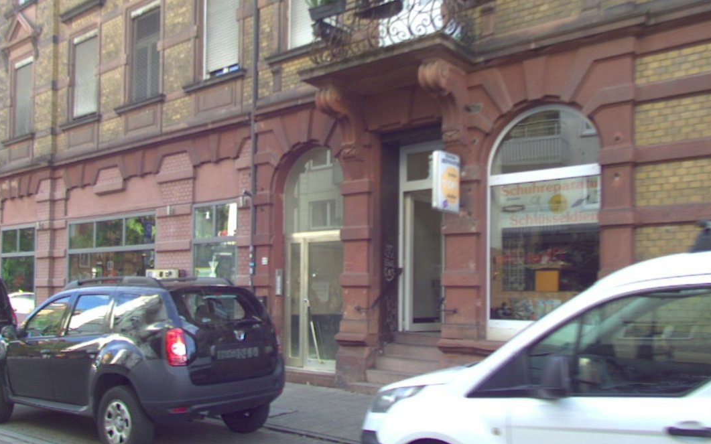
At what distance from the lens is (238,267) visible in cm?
1177

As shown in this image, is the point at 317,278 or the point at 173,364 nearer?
the point at 173,364

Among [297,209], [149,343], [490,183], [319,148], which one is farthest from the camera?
[297,209]

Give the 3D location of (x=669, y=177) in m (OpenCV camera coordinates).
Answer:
(3.45, -0.46, 7.87)

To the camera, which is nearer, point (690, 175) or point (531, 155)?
point (690, 175)

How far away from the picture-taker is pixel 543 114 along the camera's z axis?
29.6 feet

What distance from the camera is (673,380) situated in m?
3.45

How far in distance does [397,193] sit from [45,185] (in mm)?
9868

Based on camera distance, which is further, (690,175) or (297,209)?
(297,209)

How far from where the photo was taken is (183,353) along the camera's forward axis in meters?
5.67

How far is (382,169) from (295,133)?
1711mm

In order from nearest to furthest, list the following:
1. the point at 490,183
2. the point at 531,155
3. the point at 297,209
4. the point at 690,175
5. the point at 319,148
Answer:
the point at 690,175 → the point at 490,183 → the point at 319,148 → the point at 297,209 → the point at 531,155

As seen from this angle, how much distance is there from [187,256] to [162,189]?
62.6 inches

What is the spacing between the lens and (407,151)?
10.7 meters

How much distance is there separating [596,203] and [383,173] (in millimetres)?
3015

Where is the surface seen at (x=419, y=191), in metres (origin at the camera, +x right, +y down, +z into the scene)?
(0.95, -0.46, 10.53)

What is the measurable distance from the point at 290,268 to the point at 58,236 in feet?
24.7

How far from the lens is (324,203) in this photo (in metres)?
12.5

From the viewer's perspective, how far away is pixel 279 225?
11368mm

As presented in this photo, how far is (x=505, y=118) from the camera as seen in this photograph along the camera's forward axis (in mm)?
9033

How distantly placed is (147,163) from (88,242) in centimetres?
349

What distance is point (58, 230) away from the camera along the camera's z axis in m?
15.6

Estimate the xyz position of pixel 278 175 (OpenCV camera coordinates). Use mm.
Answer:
(-1326, -766, 11364)
